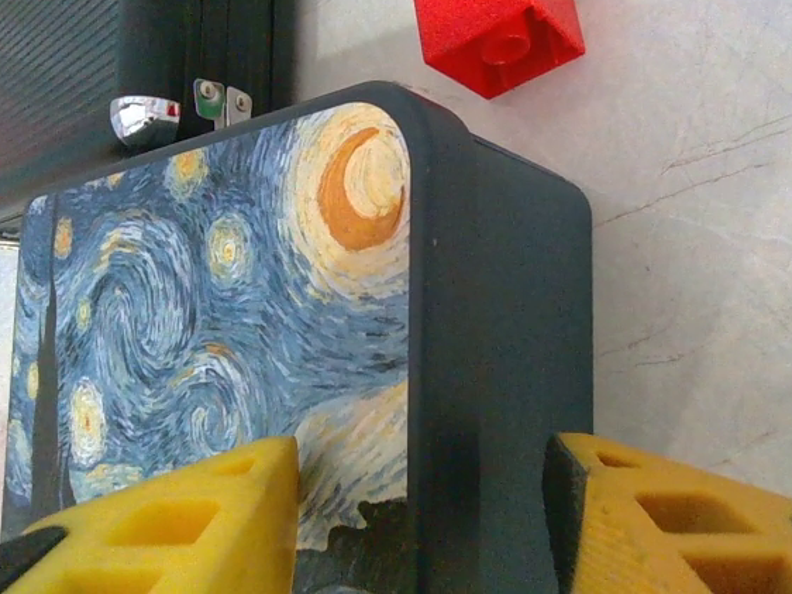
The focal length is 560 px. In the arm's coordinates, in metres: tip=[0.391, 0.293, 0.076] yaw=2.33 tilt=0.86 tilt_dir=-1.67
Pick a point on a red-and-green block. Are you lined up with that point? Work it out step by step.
Red-and-green block: at (498, 2)
Where the gripper would land if lowered vertically: (426, 466)
Gap right in the image ~ 0.002 m
Gap up in the image ~ 0.099 m
Image right, in the arm's axes = (cos(yaw), sin(yaw)) = (cos(2.33), sin(2.33)) = (-0.688, 0.725)
Image up, in the arm's axes = (-sin(yaw), cos(yaw)) = (-0.725, -0.688)
Move = gap right * image right + gap up * image up = 0.002 * (-0.688, 0.725) + 0.099 * (-0.725, -0.688) = (-0.073, -0.067) m
New position = tip + move = (0.391, 0.293) + (-0.073, -0.067) = (0.318, 0.226) m
Length of the move = sqrt((-0.073)**2 + (-0.067)**2) = 0.099 m
Lined up (within 0.02 m)? 0.099 >= 0.02, so no
